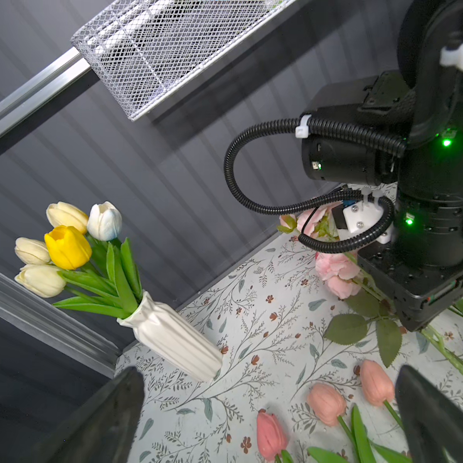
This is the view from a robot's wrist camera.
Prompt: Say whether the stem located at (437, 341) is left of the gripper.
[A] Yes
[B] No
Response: B

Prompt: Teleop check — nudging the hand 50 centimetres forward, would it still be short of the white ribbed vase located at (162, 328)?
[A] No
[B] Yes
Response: A

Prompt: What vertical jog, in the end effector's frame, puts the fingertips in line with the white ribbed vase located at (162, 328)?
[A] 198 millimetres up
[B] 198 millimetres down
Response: B

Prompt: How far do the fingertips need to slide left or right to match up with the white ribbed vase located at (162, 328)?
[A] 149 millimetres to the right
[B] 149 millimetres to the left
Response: B

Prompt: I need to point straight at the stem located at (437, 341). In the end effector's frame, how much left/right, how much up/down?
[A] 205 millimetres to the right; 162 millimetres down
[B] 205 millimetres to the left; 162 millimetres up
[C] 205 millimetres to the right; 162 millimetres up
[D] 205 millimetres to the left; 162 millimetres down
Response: A

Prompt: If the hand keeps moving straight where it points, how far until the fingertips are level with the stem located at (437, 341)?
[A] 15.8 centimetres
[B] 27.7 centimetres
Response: A

